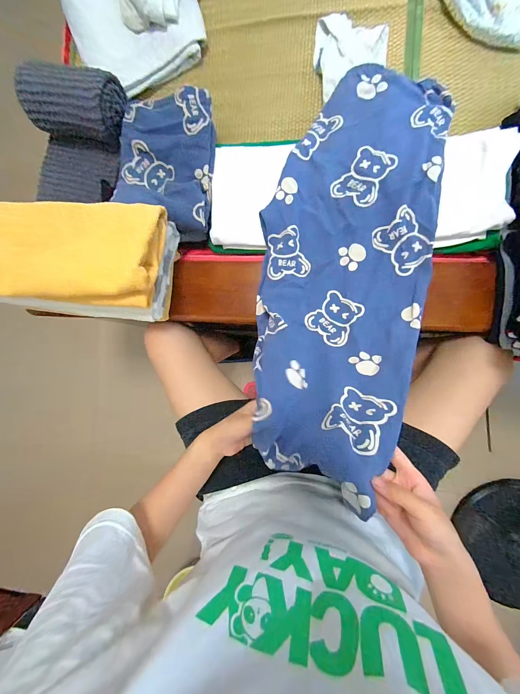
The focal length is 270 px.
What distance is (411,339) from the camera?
423mm

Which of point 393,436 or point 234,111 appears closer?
point 393,436

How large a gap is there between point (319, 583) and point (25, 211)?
63.6cm

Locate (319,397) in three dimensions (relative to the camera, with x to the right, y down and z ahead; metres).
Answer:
(0.087, 0.073, 0.398)

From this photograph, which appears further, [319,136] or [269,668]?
[319,136]

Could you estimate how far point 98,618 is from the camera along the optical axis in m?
0.216

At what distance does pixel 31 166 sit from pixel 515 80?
107.6 cm

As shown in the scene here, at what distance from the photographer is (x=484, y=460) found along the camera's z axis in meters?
0.919

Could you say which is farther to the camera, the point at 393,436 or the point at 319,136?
the point at 319,136

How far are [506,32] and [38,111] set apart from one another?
87.0 cm

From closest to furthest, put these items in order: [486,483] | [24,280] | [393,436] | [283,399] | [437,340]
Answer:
[393,436] → [283,399] → [24,280] → [437,340] → [486,483]

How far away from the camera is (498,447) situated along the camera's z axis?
0.913 metres

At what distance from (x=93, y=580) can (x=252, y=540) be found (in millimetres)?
154

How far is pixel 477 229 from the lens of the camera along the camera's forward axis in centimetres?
44.7

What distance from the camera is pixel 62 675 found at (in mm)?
173

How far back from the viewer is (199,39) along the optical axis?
0.559 meters

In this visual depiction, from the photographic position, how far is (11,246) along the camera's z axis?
17.18 inches

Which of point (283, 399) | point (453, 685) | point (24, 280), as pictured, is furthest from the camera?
point (24, 280)

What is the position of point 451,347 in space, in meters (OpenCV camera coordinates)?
(0.352, 0.001, 0.503)

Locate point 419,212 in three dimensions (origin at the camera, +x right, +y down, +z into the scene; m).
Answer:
(0.265, -0.224, 0.454)

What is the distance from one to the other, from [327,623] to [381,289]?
44.0 centimetres

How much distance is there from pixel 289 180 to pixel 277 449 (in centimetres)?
44.6

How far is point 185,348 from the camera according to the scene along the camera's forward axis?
55.9cm
